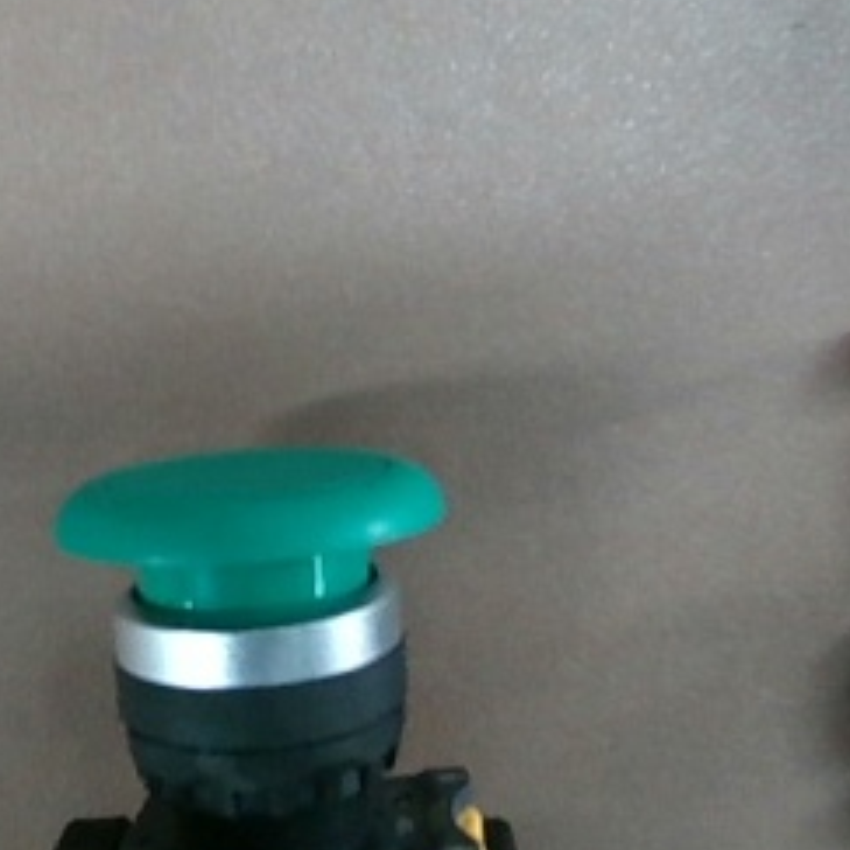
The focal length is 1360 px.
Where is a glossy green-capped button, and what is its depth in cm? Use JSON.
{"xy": [232, 533], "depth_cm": 12.4}
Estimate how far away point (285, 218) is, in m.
0.159
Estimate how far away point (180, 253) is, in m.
0.160
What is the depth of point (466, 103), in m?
0.157
